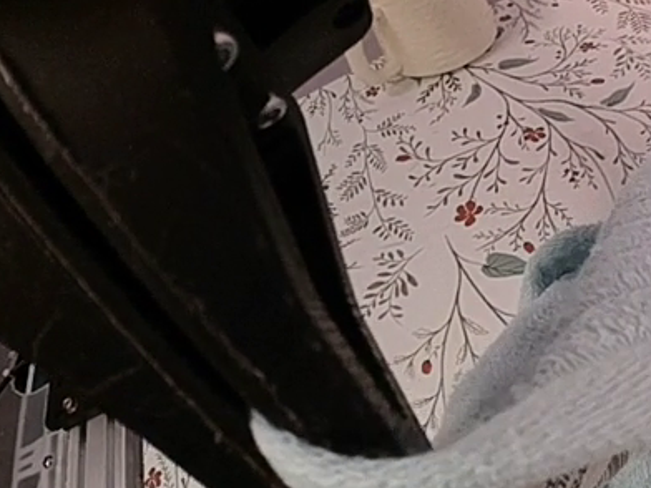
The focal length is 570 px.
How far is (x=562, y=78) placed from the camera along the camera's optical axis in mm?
374

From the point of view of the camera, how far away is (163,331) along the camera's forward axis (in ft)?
0.171

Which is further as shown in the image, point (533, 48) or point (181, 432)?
point (533, 48)

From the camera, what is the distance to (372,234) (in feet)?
1.185

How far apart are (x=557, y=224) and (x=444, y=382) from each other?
111 mm

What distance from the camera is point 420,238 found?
0.341 meters

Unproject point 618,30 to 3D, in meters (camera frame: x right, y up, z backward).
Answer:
(0.227, 0.171, -0.382)

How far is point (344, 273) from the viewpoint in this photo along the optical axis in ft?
0.277

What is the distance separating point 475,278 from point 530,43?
0.753ft

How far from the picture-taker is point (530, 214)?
0.313m

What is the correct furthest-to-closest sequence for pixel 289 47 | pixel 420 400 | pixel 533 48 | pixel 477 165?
pixel 533 48 → pixel 477 165 → pixel 420 400 → pixel 289 47

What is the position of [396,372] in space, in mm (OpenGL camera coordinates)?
(36, -67, -289)

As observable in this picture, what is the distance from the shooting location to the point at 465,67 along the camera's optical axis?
1.424 ft

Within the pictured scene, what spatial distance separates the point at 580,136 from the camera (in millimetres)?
331

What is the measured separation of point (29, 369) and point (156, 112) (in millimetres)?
497

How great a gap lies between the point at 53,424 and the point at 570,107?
43.7 centimetres

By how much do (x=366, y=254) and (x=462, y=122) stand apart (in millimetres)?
126

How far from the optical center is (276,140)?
88 mm

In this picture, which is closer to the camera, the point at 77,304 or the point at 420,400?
the point at 77,304

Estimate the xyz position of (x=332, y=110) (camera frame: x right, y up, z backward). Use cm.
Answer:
(0.6, 11.5, -47.9)

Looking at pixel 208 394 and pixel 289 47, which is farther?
pixel 289 47

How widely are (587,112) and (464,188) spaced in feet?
0.332

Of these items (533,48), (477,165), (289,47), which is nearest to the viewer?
(289,47)
